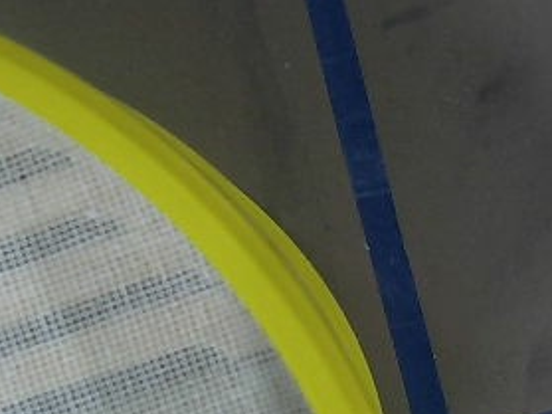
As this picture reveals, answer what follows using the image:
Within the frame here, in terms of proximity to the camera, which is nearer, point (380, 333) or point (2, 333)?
point (2, 333)

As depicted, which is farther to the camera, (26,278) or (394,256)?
(394,256)

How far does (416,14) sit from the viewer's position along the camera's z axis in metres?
0.250

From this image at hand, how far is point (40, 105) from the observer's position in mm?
128

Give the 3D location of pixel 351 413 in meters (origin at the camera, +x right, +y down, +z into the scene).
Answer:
(0.010, 0.028, 0.124)

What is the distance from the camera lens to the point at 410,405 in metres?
0.250

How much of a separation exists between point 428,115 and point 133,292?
117mm

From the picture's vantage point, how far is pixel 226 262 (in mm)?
125

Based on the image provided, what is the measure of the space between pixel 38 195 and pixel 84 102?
1.53 inches

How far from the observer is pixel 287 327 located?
0.125m

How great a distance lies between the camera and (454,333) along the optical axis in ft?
0.819

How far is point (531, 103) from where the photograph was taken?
249 mm

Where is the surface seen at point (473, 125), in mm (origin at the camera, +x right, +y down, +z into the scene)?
(54, -22, 249)

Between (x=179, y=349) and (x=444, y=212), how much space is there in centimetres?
11.2

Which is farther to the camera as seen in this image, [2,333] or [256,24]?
[256,24]

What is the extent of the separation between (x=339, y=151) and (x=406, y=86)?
0.025 metres

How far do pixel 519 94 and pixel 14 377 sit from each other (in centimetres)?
15.4

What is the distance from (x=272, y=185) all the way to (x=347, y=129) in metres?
0.025

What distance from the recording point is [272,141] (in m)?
0.252

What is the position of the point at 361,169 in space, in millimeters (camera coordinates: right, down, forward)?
(23, -10, 251)

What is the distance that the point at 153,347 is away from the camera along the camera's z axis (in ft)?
0.529
